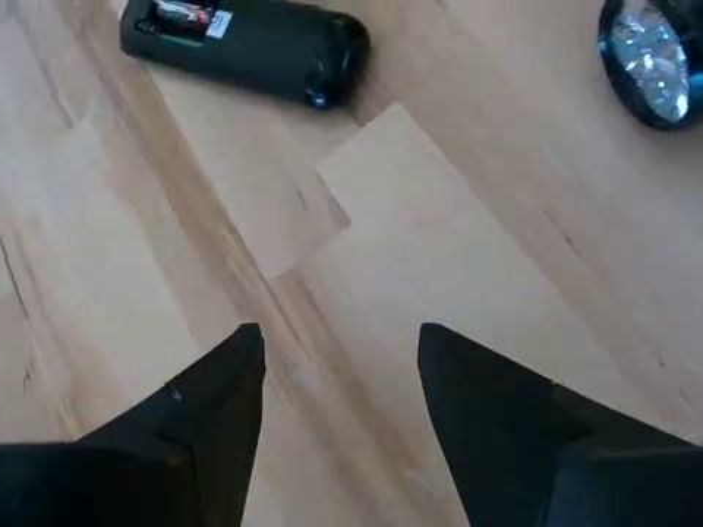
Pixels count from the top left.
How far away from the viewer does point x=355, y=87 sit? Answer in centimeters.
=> 20.5 cm
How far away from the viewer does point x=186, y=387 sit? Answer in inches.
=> 2.8 in
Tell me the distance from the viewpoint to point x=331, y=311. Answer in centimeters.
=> 19.1 cm
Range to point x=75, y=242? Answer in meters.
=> 0.240 m
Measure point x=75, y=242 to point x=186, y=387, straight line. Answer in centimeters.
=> 21.1 cm
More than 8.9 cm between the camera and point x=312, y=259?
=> yep
